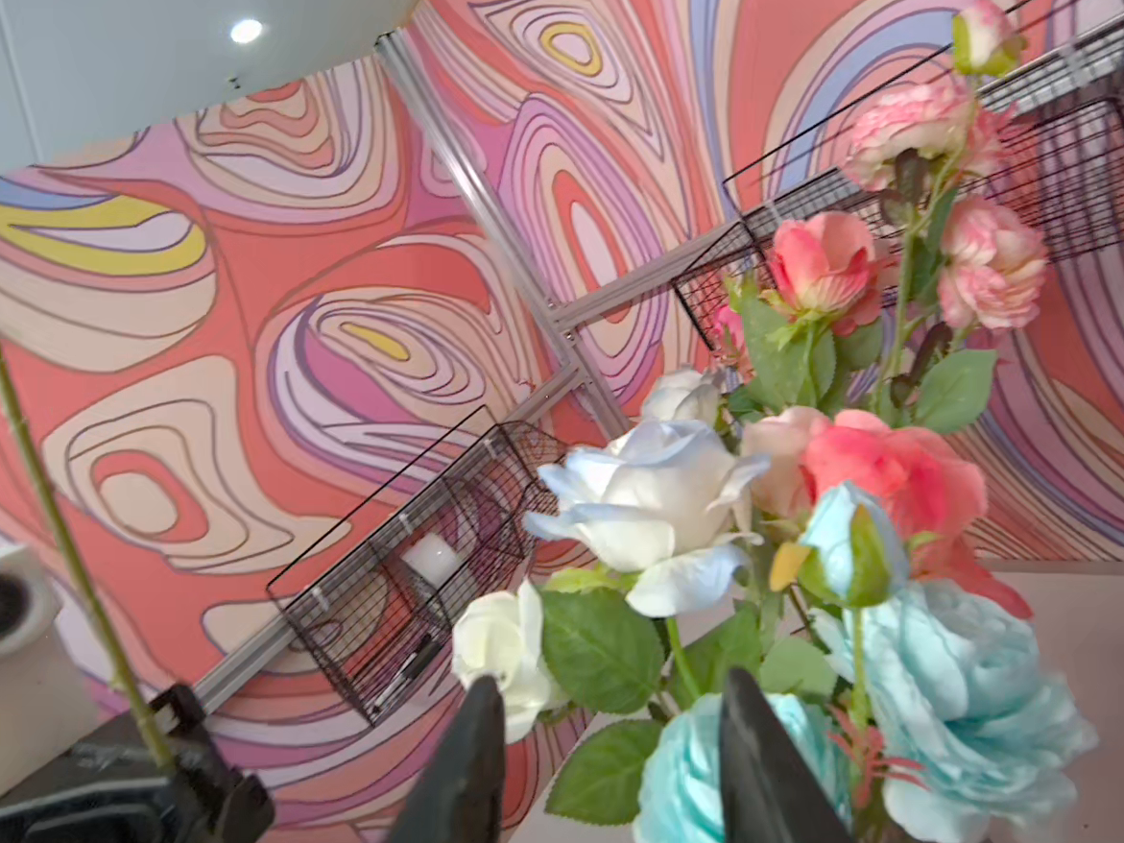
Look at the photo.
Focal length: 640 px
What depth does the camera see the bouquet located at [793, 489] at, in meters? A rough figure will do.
0.26 m.
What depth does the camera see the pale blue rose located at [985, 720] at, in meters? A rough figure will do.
0.18 m.
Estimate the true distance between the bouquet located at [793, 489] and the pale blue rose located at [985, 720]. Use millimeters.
97 mm.
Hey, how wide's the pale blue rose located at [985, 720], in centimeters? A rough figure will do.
6 cm.
